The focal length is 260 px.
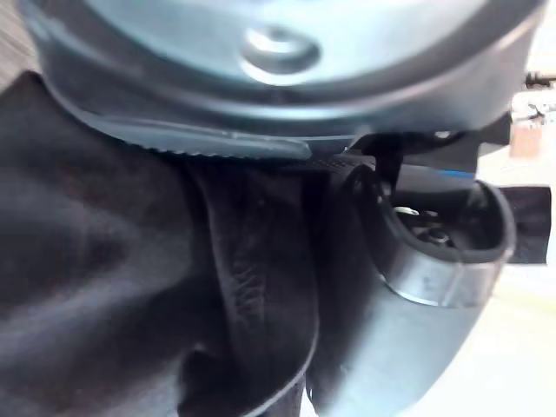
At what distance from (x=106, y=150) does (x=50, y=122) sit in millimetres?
14

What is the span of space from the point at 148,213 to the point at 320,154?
0.049 meters

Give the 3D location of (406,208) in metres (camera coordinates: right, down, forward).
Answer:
(0.027, -0.004, 0.060)

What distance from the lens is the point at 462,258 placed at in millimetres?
50

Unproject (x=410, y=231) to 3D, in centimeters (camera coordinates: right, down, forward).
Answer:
(2.5, 0.2, 5.4)

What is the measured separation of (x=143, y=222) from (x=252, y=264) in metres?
0.031

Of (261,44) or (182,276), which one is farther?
(182,276)

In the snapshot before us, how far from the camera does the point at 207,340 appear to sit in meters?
0.070

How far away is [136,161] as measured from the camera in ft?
0.237

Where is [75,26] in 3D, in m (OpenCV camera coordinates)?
(-0.036, -0.033, 0.043)

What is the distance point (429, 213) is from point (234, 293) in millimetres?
54

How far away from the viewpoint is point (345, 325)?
0.212ft

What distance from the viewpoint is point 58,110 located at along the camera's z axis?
2.64 inches

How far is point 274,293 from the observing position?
0.073 metres

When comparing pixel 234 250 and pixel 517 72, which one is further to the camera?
pixel 234 250

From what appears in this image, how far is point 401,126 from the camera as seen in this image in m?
0.057

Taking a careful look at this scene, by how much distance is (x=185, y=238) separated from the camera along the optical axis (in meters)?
0.073

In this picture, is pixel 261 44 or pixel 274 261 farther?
pixel 274 261

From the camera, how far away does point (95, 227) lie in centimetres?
6.7

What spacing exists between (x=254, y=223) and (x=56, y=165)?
0.052 metres
